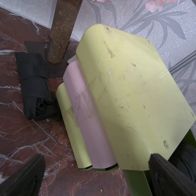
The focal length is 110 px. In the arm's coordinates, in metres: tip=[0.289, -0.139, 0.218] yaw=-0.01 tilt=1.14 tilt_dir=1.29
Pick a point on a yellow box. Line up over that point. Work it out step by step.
Yellow box: pixel (127, 84)
Where the gripper would land: (49, 170)
Gap right in the picture ~ 0.031 m
Gap up in the picture ~ 0.077 m
Picture right, in the arm's axes = (cos(yaw), sin(yaw)) = (cos(-0.01), sin(-0.01)) = (1.000, -0.010)
Picture up, in the arm's axes = (-sin(yaw), cos(yaw)) = (0.010, 1.000)
Move = gap right * picture right + gap up * picture up = 0.031 * (1.000, -0.010) + 0.077 * (0.010, 1.000) = (0.032, 0.077) m
New position = tip + move = (0.289, -0.139) + (0.032, 0.077) = (0.321, -0.062) m
Distance to move = sqrt(0.032**2 + 0.077**2) = 0.083 m
Already lined up (within 0.02 m)? 0.083 >= 0.02, so no
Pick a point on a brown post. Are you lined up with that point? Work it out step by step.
Brown post: pixel (60, 25)
Where the gripper would land: (49, 170)
Gap right in the picture ~ -0.066 m, after correcting for the viewing angle (in raw pixels, the point is right of the landing spot)
Gap up in the picture ~ 0.283 m
Picture right, in the arm's axes = (cos(yaw), sin(yaw)) = (cos(-0.01), sin(-0.01)) = (1.000, -0.010)
Picture up, in the arm's axes = (-sin(yaw), cos(yaw)) = (0.010, 1.000)
Move = gap right * picture right + gap up * picture up = -0.066 * (1.000, -0.010) + 0.283 * (0.010, 1.000) = (-0.063, 0.284) m
New position = tip + move = (0.289, -0.139) + (-0.063, 0.284) = (0.226, 0.145) m
Distance to move = sqrt((-0.063)**2 + 0.284**2) = 0.291 m
Lined up (within 0.02 m)? 0.291 >= 0.02, so no
